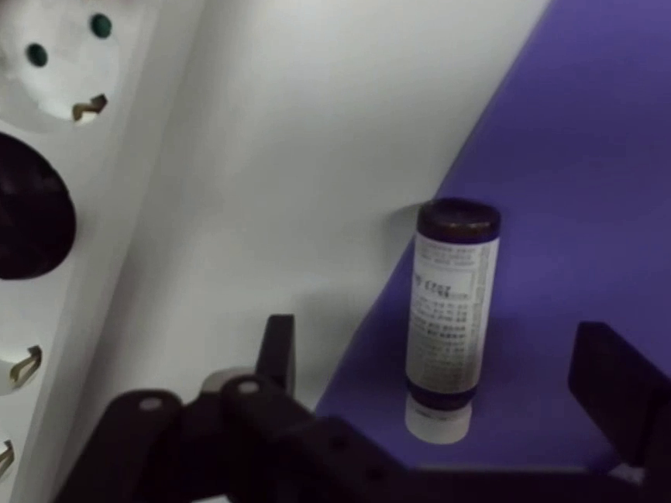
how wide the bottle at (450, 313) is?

24 millimeters.

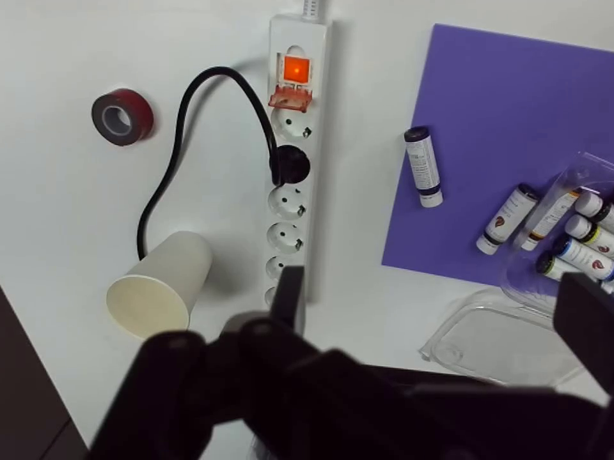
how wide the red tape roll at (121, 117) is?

57 millimeters.

